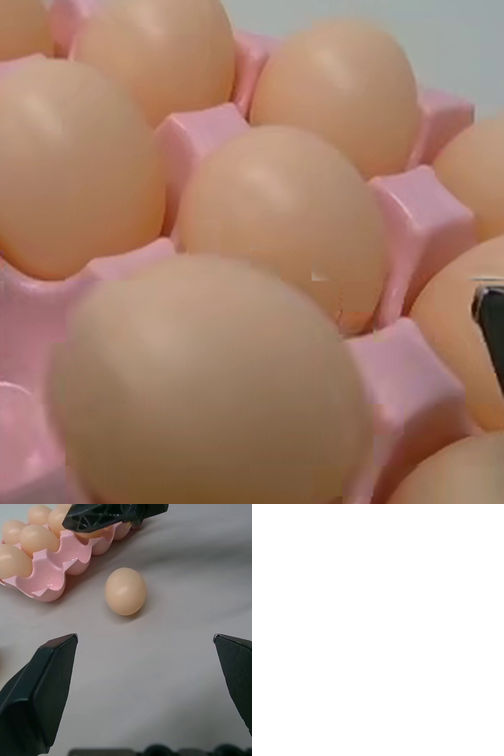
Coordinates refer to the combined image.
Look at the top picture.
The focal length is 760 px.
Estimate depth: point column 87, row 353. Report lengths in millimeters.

about 111 millimeters

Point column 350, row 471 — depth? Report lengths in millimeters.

about 118 millimeters

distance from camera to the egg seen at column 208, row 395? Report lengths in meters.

about 0.104 meters

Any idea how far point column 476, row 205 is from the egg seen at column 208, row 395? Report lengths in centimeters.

about 8.9 centimeters

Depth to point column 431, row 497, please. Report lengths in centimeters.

about 11.2 centimeters

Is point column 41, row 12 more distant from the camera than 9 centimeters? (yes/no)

yes

